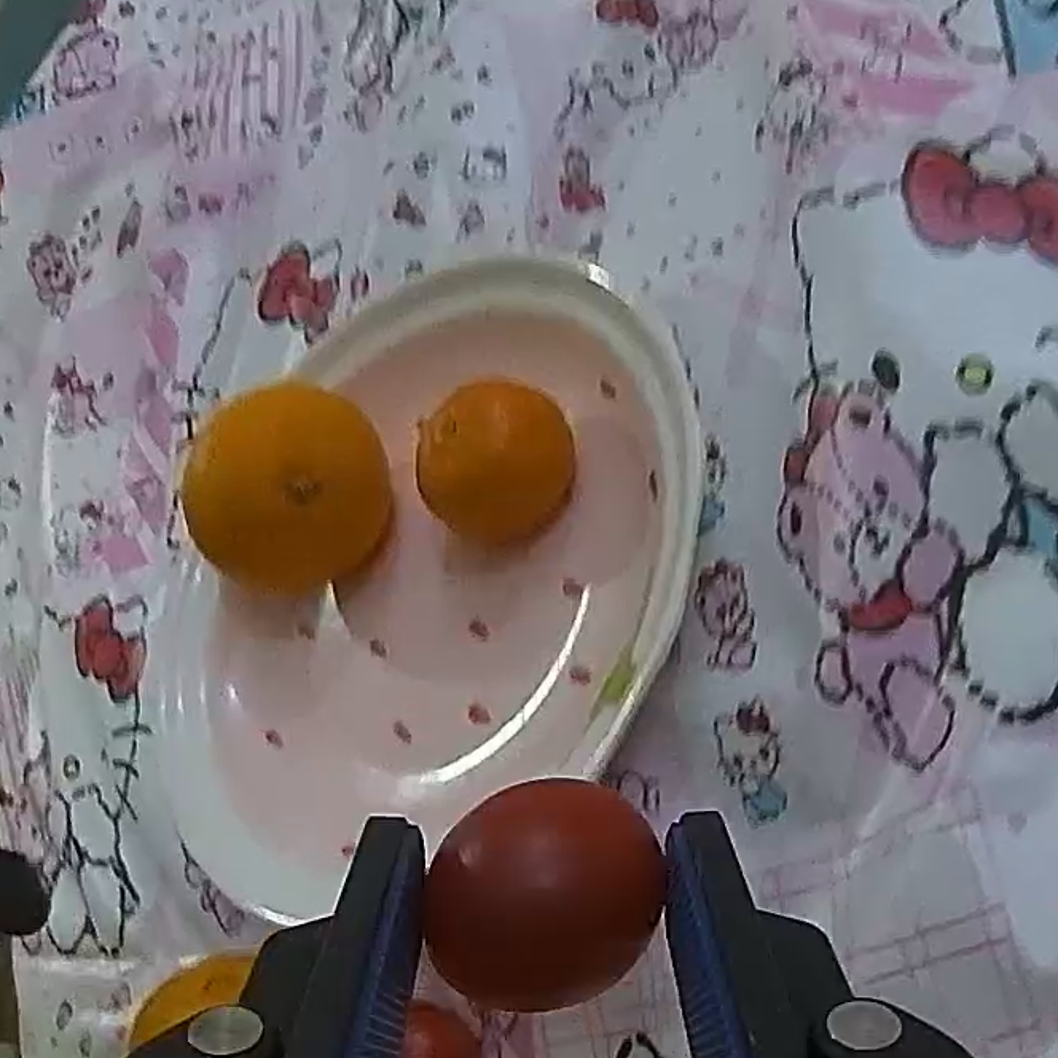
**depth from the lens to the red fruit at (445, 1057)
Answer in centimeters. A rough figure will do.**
Maybe 21 cm.

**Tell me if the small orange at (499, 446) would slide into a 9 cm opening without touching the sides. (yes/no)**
yes

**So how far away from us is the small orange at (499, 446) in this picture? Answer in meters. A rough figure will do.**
I'd estimate 0.25 m.

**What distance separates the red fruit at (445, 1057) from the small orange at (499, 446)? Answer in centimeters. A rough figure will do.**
Just about 15 cm.

